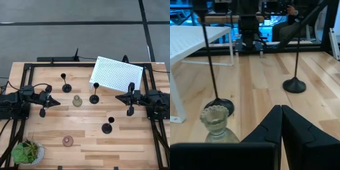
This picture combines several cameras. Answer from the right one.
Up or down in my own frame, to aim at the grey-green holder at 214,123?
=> Down
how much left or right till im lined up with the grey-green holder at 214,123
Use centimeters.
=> Left 8.2cm
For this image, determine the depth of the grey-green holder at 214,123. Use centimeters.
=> About 20.5cm
